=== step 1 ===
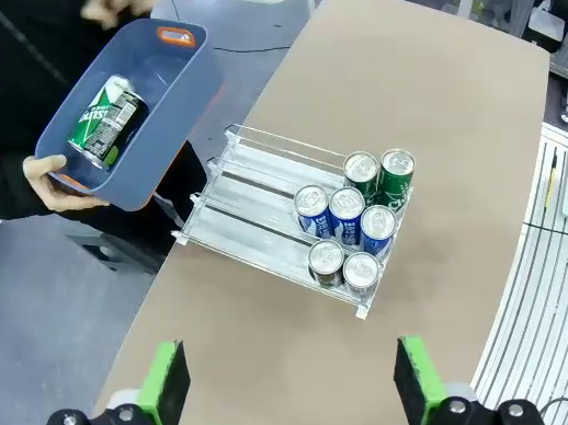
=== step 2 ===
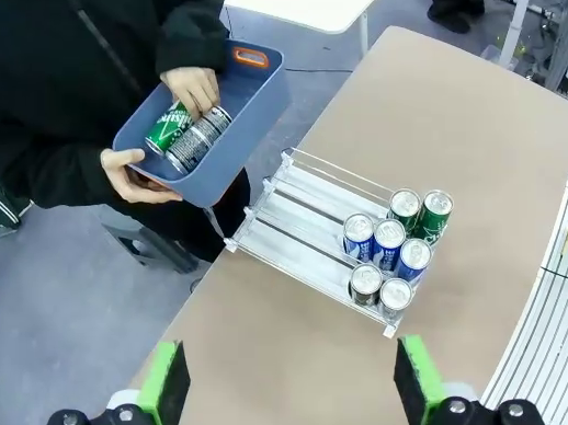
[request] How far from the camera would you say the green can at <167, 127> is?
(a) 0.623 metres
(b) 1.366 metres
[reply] a
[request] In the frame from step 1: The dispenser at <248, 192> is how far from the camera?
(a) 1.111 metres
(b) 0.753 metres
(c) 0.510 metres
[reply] b
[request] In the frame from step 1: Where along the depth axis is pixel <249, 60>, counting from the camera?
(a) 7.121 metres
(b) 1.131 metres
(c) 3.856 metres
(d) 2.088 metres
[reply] d
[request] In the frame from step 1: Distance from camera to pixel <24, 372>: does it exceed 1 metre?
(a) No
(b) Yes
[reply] b
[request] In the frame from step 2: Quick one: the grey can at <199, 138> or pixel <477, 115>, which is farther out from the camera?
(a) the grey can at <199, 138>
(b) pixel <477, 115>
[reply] b
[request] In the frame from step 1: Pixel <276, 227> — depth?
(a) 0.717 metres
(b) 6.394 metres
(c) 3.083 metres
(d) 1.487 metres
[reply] a
